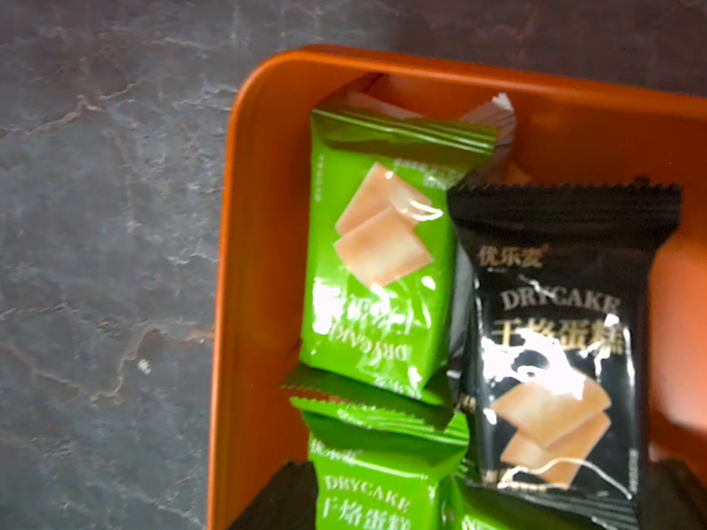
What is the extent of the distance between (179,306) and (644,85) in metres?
0.202

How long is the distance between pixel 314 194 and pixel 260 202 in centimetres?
1.4

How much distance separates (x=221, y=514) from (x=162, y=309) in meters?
0.106

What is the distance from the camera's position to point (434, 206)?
0.450 ft

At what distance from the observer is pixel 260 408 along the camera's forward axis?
0.173m

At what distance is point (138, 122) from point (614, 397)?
0.683ft

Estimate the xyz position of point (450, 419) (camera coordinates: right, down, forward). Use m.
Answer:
(0.029, 0.041, 0.154)

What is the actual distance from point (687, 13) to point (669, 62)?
12 millimetres

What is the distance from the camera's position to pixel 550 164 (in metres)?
0.145

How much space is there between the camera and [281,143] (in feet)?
0.489

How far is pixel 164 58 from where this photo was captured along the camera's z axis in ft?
0.733

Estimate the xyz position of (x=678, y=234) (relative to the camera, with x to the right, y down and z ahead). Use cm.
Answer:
(8.9, -0.7, 13.1)

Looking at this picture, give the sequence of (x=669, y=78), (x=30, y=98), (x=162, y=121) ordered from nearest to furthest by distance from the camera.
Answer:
1. (x=669, y=78)
2. (x=162, y=121)
3. (x=30, y=98)

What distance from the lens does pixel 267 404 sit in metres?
0.176

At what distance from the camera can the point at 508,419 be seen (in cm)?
13.6

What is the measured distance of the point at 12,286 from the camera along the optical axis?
31.1 cm

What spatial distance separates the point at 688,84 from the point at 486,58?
0.059 m

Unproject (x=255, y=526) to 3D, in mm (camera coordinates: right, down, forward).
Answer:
(-13, 35, 88)

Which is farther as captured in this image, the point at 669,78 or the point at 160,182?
the point at 160,182

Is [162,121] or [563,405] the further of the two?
[162,121]

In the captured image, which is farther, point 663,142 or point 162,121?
point 162,121

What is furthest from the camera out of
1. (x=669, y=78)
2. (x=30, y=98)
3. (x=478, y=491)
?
(x=30, y=98)

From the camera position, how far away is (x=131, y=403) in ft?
0.921
